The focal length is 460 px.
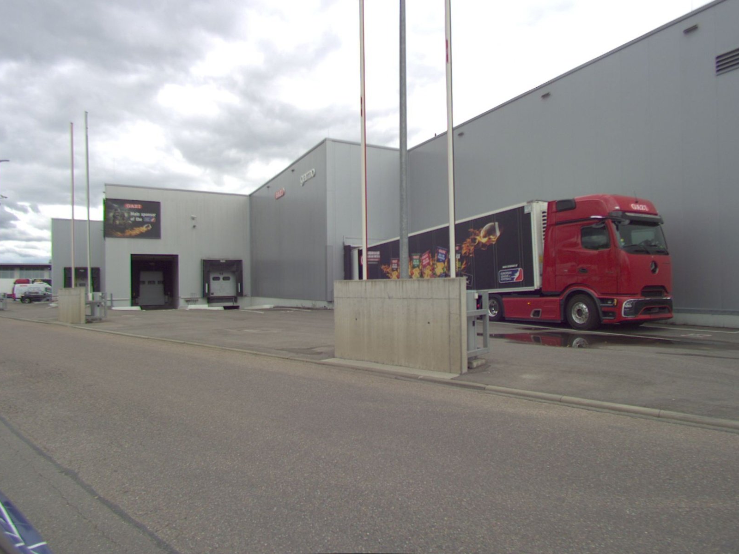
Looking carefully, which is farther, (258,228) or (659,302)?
(258,228)

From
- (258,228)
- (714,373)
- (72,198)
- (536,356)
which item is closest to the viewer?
(714,373)

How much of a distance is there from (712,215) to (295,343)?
1287 cm

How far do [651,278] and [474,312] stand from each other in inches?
323

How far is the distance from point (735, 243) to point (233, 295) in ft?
118

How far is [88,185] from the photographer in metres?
18.2

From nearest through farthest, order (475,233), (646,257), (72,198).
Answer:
1. (646,257)
2. (475,233)
3. (72,198)

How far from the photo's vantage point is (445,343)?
7022mm

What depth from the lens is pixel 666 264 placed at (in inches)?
515

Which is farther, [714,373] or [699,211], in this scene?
[699,211]

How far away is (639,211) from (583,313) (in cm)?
316

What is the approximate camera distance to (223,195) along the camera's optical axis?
133 feet

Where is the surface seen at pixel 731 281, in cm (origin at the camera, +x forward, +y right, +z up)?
(1352, 1053, -13)

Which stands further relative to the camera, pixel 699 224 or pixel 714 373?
pixel 699 224

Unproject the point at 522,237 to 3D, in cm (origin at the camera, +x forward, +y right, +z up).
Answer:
(1529, 506, 128)

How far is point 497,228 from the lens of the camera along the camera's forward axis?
53.4ft

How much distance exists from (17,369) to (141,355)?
84.5 inches

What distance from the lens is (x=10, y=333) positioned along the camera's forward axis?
51.8ft

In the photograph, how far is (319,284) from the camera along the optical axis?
88.7ft

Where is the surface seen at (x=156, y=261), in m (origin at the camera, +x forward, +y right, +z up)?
(44.68, -20.71, 1.41)

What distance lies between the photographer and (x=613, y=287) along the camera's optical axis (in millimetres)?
12574

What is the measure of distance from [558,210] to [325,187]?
14.8m

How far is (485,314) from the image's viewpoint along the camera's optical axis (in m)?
7.47
